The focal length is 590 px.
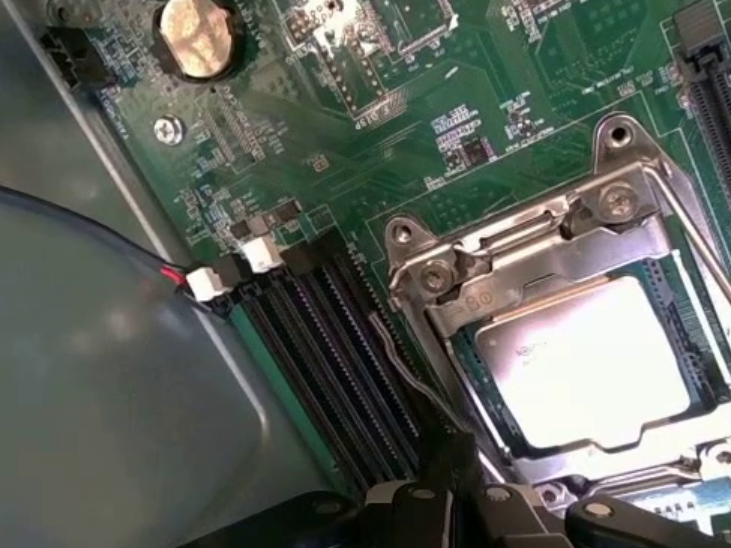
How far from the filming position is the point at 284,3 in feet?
0.47

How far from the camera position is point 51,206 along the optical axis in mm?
147

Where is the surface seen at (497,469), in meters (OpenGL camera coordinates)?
(0.038, -0.056, -0.165)

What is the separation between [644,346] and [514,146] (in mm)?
56

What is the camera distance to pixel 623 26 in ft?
0.40

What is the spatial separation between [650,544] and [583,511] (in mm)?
14

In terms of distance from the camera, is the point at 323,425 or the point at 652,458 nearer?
the point at 652,458

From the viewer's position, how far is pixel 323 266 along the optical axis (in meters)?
0.16

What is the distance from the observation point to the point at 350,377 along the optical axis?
0.17 m

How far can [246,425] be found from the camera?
0.18 metres

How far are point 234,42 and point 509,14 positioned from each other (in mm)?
66

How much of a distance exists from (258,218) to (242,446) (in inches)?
2.60

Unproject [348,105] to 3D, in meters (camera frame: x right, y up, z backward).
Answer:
(-0.004, 0.041, -0.147)

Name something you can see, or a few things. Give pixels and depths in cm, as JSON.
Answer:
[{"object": "socket", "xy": [583, 361], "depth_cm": 14.1}]

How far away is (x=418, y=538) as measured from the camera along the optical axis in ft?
0.29

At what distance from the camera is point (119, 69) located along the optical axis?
0.17m

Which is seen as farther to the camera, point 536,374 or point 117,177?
point 117,177
